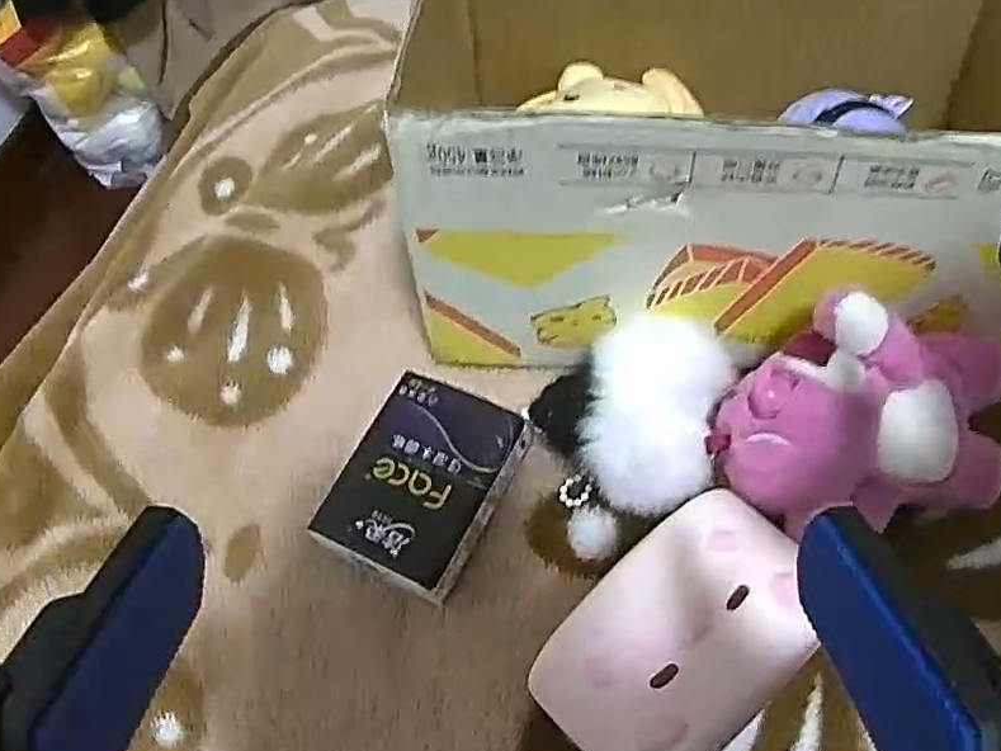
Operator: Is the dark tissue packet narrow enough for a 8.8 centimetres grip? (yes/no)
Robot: yes
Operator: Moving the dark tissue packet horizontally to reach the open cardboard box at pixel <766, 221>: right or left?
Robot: right
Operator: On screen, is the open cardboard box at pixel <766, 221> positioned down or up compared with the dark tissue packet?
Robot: up
